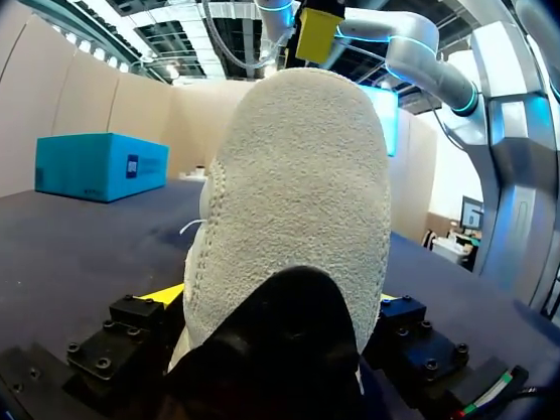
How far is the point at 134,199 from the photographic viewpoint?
39.3cm

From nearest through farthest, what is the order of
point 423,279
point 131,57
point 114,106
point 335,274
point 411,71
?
point 335,274 → point 423,279 → point 411,71 → point 114,106 → point 131,57

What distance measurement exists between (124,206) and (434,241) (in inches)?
96.04

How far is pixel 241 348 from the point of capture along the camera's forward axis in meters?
0.047

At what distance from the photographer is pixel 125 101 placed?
5.677 feet

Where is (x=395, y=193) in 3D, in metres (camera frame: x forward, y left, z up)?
(2.247, -1.360, 0.183)

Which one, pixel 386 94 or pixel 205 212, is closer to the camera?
pixel 205 212

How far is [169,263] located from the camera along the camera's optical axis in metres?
0.179

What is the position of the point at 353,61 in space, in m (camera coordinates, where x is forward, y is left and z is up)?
(3.789, -1.712, 3.345)

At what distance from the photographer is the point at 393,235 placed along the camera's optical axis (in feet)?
1.427

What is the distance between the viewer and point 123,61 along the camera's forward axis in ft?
10.371

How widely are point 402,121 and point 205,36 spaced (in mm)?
3971

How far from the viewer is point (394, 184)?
2.215 meters

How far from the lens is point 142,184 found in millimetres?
481

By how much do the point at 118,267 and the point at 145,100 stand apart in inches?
105.71

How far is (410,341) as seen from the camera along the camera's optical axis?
0.052 meters

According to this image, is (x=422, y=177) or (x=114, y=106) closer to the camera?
(x=114, y=106)

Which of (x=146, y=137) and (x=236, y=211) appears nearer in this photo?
(x=236, y=211)

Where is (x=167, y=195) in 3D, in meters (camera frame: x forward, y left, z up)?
(0.500, 0.292, 0.036)

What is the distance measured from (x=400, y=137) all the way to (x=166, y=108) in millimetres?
2892

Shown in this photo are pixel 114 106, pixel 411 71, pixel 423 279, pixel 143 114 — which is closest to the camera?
pixel 423 279

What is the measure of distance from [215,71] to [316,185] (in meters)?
5.575

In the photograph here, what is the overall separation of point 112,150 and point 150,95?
7.973ft
